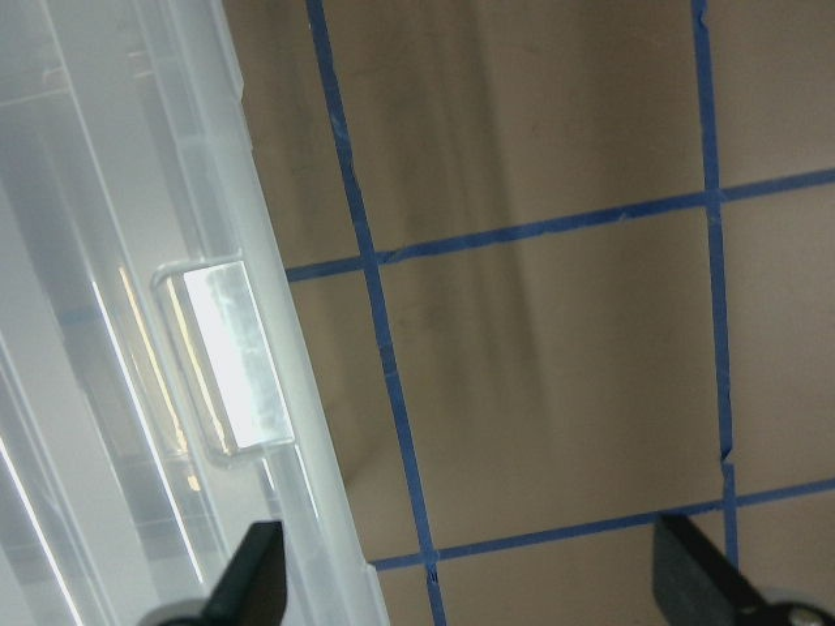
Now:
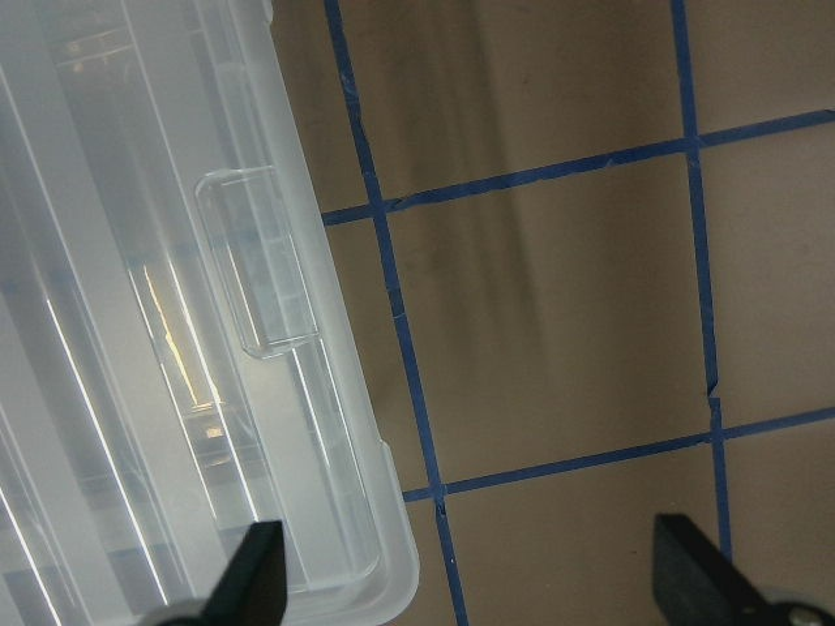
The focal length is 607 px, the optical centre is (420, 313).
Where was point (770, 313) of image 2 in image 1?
[790, 377]
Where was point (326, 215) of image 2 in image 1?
[313, 268]
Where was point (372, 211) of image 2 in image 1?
[363, 263]
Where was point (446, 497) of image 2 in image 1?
[439, 563]
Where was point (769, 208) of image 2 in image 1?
[793, 266]
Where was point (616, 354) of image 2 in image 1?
[624, 417]
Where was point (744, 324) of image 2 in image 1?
[762, 388]
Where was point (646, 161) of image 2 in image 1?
[662, 214]
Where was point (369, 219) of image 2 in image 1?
[360, 272]
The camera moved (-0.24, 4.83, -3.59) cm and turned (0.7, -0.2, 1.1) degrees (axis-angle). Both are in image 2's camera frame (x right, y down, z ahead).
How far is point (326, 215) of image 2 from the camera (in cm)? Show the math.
Match in image 1: (313, 268)
Lens distortion: small
With the camera's turn undone = (313, 268) rotated by (-0.7, 0.2, -1.1) degrees = (314, 278)
Parallax in y = 278 − 215 = 63 px
Pixels from centre = 278 − 313 = -35 px
Depth = (focal length × move down − pixels from centre × move ahead) ÷ parallax = (607 × 4.83 − (-35) × (-3.59)) ÷ 63 = (2931.81 − 125.65) ÷ 63 = 2806.16 ÷ 63 = 44.5 cm
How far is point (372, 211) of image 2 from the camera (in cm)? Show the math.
Match in image 1: (363, 263)
Lens distortion: small
With the camera's turn undone = (363, 263) rotated by (-0.7, 0.2, -1.1) degrees = (364, 272)
Parallax in y = 272 − 211 = 61 px
Pixels from centre = 272 − 313 = -41 px
Depth = (focal length × move down − pixels from centre × move ahead) ÷ parallax = (607 × 4.83 − (-41) × (-3.59)) ÷ 61 = (2931.81 − 147.19) ÷ 61 = 2784.62 ÷ 61 = 45.6 cm
